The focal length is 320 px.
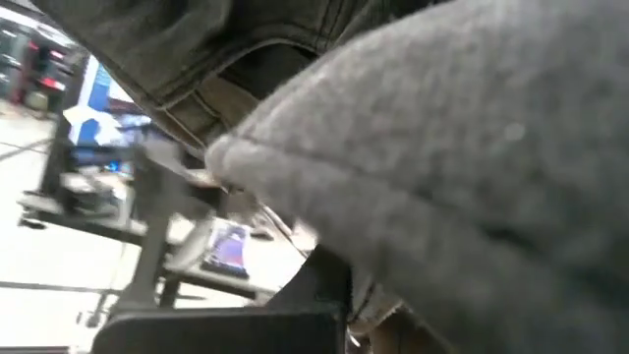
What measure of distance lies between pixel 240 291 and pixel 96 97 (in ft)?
2.386

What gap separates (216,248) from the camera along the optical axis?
115.1cm

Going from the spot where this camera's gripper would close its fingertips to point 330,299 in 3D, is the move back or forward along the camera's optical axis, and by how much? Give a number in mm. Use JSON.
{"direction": "back", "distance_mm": 50}

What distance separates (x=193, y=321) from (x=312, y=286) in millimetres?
33

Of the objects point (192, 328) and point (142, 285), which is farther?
point (142, 285)

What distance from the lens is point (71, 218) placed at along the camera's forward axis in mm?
933

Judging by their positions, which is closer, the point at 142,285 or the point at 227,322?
the point at 227,322

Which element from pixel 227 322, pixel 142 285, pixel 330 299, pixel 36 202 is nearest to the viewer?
pixel 227 322

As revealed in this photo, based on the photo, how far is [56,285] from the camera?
2.202 m

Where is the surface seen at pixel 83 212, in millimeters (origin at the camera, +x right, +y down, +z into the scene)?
(-709, 99, 955)

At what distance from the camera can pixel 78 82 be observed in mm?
852

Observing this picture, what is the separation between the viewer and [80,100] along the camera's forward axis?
2.843 feet

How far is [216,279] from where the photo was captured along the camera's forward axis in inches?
39.35

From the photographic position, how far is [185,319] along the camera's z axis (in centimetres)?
3.6

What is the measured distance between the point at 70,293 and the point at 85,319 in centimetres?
198.4

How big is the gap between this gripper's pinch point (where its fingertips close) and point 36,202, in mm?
1175

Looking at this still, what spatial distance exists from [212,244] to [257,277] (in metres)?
0.225

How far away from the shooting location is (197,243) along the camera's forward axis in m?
1.137

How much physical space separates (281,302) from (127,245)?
108.8 cm

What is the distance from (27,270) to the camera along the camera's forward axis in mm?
2238

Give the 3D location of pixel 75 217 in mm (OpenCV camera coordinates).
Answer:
(-718, 111, 936)

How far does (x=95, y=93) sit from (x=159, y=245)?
58.4cm

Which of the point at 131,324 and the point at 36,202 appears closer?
the point at 131,324

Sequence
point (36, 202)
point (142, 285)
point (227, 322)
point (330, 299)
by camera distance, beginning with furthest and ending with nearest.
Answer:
point (36, 202) > point (142, 285) > point (330, 299) > point (227, 322)

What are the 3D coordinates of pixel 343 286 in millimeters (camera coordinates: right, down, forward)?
(5, 22, 66)

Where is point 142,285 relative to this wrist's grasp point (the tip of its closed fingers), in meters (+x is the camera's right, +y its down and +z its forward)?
(-0.346, 0.184, 0.499)
